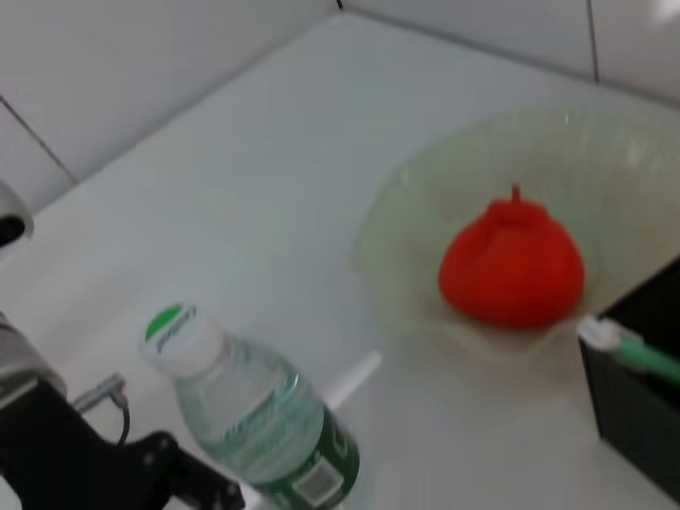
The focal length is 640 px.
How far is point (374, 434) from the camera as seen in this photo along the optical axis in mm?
399

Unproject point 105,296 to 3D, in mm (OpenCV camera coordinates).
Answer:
(-220, 37, 590)

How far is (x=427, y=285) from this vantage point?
0.42m

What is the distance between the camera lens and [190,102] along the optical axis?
2.651 ft

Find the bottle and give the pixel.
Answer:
(260, 430)

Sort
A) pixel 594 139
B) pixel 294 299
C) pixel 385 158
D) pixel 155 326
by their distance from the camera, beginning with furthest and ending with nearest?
pixel 385 158 → pixel 294 299 → pixel 594 139 → pixel 155 326

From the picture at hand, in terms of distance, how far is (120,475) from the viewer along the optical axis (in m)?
0.27

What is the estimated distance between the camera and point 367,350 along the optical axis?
0.44 meters

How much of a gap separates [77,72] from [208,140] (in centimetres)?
16.3

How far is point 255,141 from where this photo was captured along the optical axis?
2.249 ft

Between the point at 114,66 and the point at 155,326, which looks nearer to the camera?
the point at 155,326

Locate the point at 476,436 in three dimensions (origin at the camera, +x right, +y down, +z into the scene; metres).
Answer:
(0.075, 0.104, 0.374)

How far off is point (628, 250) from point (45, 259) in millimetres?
554

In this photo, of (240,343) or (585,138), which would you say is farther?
(585,138)

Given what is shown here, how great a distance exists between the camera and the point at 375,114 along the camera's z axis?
25.25 inches

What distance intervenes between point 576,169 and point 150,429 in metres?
0.35

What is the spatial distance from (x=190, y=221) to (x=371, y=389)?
29.1 centimetres

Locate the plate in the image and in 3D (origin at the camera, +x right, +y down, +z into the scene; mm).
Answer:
[425, 181], at (58, -55, 474)

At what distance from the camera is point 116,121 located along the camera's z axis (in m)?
0.77
